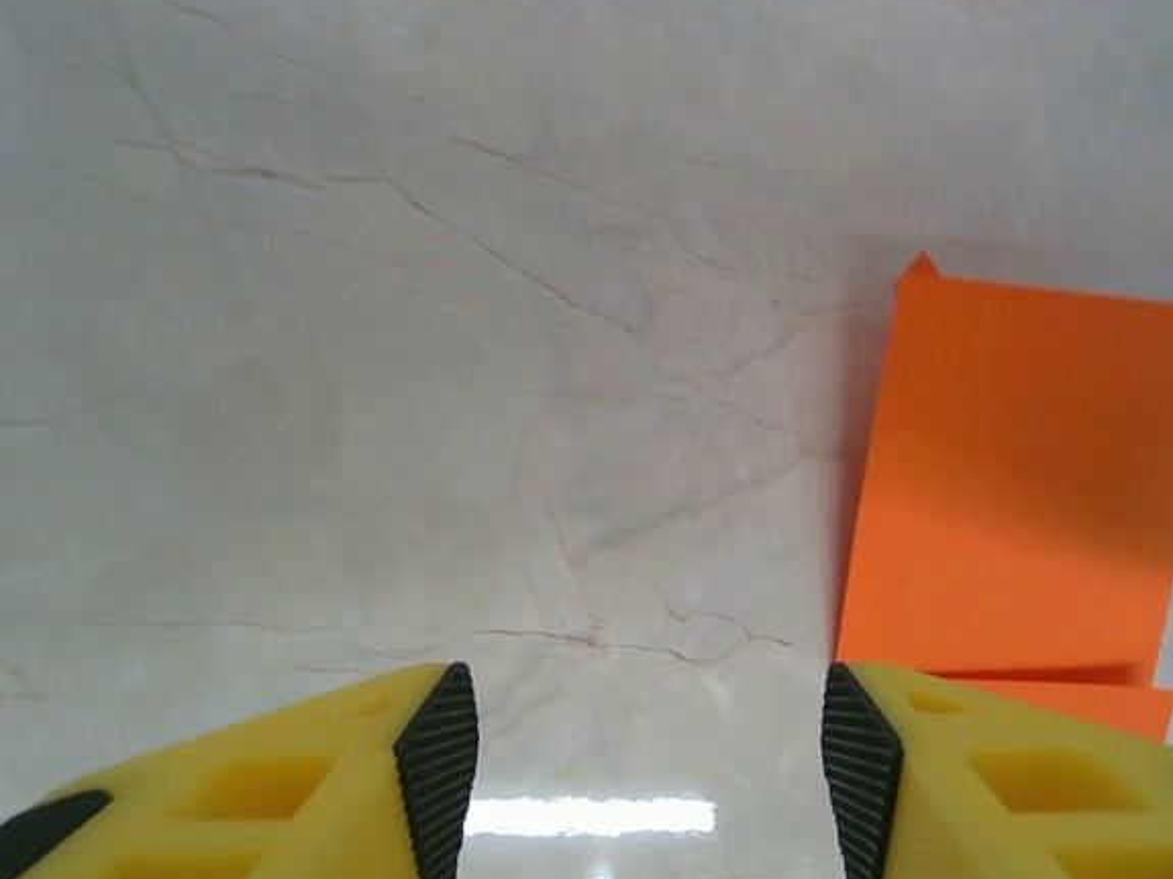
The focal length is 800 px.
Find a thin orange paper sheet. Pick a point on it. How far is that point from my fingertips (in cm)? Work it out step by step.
Where the fingertips would meet: pixel (648, 703), depth ≈ 9.3 cm
Thin orange paper sheet: pixel (1041, 417), depth ≈ 19.5 cm
Ahead = object depth - fingertip depth = 19.5 - 9.3 = 10.2 cm
Right of the fingertips ≈ 9.7 cm
Down from the fingertips ≈ -3.1 cm
Distance = sqrt(ahead^2 + right^2 + down^2) = sqrt(10.2^2 + 9.7^2 + (-3.1)^2) = 14.4 cm
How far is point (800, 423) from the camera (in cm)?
19.6
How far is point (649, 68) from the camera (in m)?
0.180
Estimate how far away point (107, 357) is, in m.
0.135
